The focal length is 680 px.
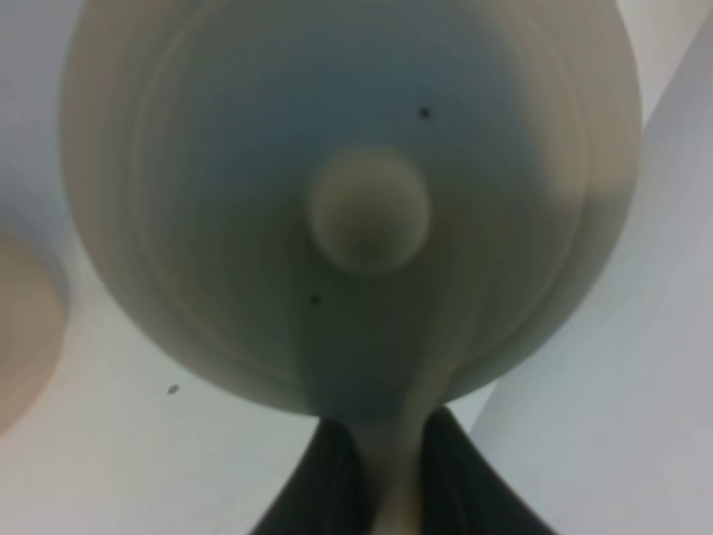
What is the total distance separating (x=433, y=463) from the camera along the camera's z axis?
0.317 ft

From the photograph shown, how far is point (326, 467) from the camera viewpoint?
96 millimetres

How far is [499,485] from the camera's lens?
0.09 m

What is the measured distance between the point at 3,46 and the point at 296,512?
12.5 centimetres

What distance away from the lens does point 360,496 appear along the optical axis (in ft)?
0.35

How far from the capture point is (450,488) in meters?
0.09

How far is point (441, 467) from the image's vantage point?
95mm

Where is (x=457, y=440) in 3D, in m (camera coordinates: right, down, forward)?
(0.015, 0.026, 0.102)

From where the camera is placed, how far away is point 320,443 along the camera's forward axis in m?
0.10

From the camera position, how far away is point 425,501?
105 mm

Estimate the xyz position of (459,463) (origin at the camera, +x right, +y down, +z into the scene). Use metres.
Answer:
(0.014, 0.027, 0.095)

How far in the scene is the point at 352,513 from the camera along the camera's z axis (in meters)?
0.10

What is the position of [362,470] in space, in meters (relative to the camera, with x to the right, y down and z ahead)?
(0.001, 0.031, 0.105)
